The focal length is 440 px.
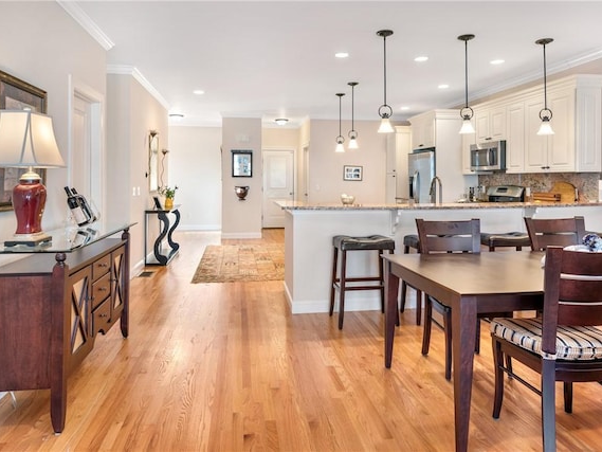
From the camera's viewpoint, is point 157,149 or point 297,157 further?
point 297,157

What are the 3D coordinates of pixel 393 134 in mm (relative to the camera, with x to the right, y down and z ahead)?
(1814, -1793, 8725)

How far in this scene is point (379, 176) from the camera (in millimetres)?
9240

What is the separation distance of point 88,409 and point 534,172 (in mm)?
5018

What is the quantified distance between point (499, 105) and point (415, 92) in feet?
4.29

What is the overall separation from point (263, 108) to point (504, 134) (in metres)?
4.23

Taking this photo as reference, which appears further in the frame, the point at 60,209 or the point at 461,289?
the point at 60,209

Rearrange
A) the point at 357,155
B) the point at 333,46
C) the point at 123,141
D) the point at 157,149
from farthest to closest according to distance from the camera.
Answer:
the point at 357,155
the point at 157,149
the point at 123,141
the point at 333,46

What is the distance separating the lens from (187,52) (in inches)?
182

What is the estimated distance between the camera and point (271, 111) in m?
8.46

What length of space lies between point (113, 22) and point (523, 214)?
4.15 metres

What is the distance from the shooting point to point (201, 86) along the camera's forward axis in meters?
6.33

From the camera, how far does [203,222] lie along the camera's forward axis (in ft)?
36.6

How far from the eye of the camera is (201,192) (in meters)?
11.0

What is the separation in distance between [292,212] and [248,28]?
1.66 m

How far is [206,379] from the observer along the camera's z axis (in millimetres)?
2653

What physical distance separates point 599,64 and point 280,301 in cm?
410

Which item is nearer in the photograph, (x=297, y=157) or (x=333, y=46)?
(x=333, y=46)

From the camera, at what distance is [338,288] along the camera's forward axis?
395cm

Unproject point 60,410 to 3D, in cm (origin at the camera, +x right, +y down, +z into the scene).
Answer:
(-111, 85, 205)

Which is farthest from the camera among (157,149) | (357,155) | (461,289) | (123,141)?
(357,155)

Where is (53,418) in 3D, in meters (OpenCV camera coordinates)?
(-1.15, 0.89, 2.06)

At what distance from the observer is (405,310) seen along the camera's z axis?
4.18 m
